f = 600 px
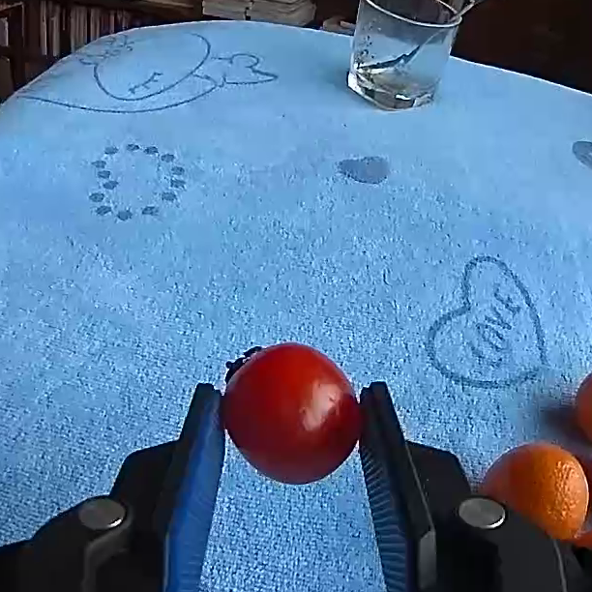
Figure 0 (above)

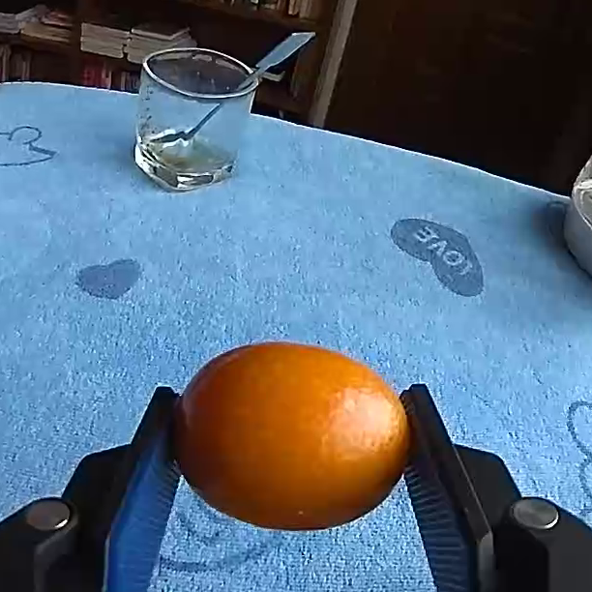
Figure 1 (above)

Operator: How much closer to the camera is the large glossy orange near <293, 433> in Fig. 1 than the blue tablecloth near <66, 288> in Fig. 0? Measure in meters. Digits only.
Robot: 0.141
